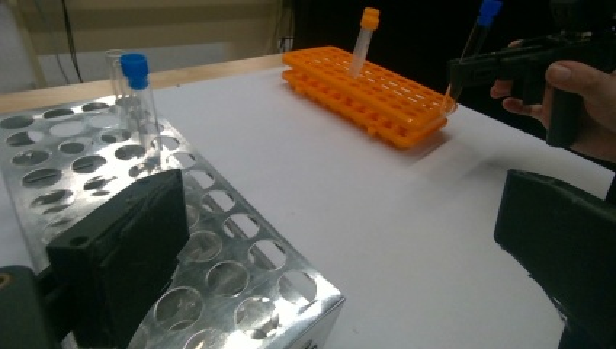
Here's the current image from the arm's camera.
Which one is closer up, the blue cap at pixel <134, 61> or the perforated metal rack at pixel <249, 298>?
Should be the perforated metal rack.
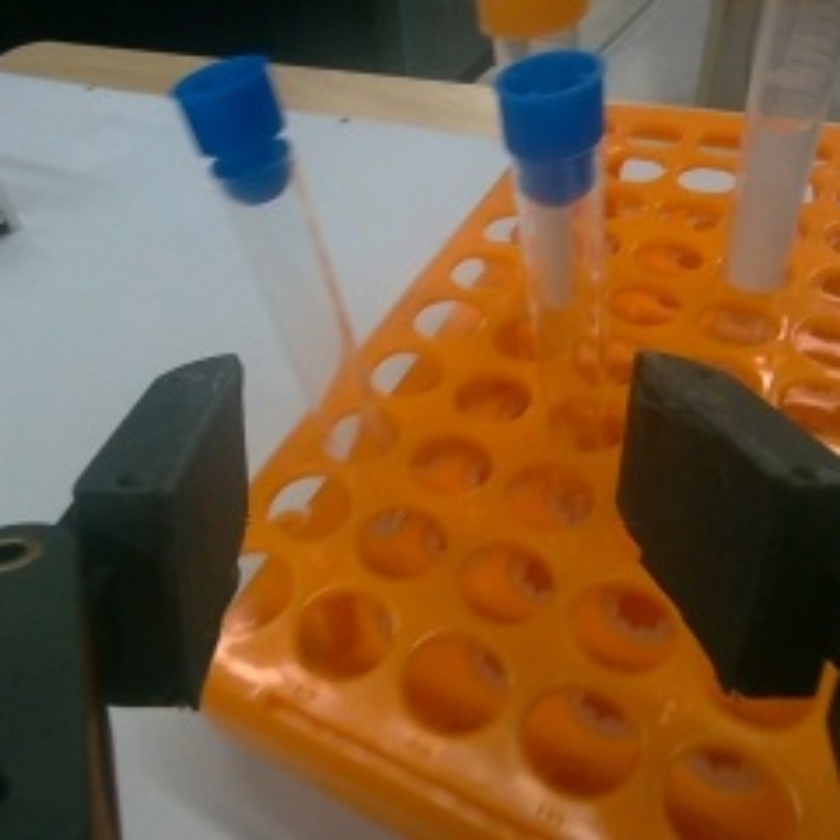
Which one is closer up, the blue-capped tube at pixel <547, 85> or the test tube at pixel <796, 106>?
Should be the blue-capped tube.
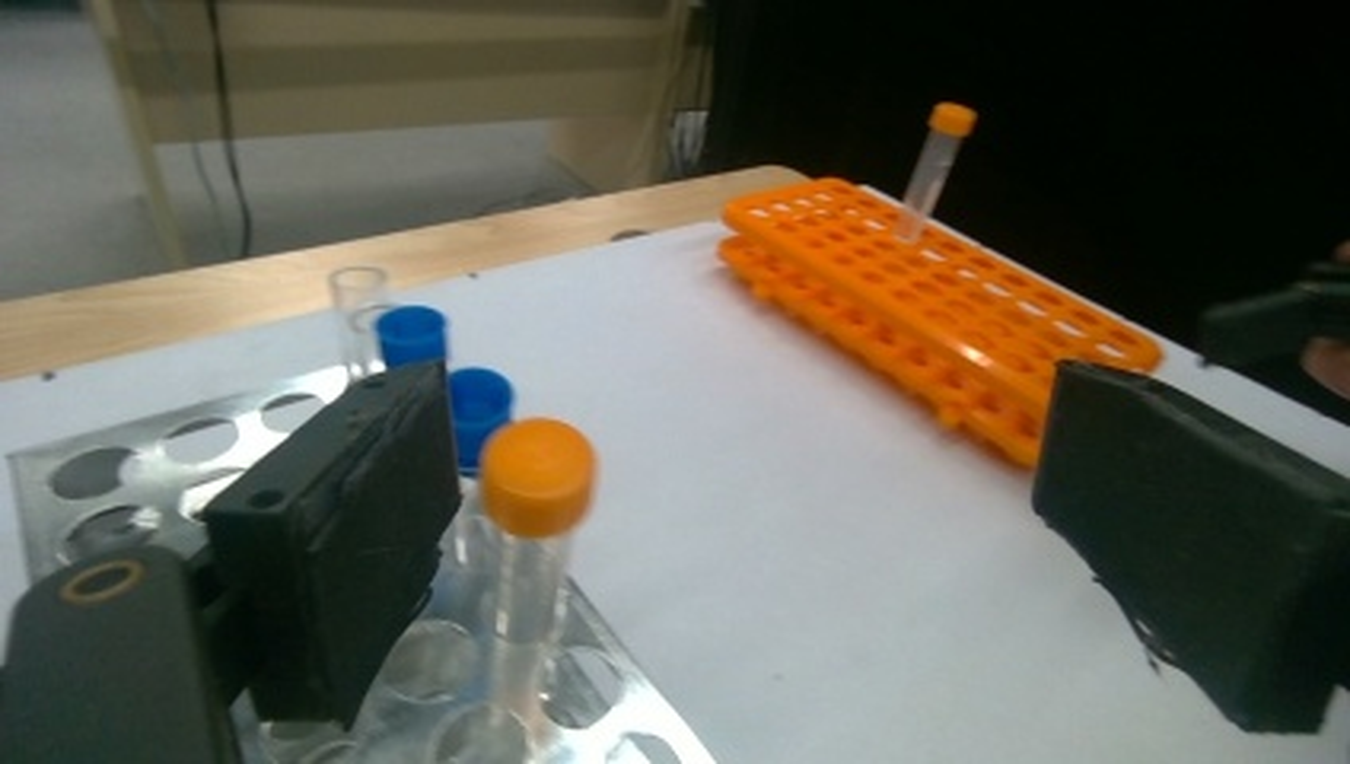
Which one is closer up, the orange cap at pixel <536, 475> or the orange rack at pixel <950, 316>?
Should be the orange cap.
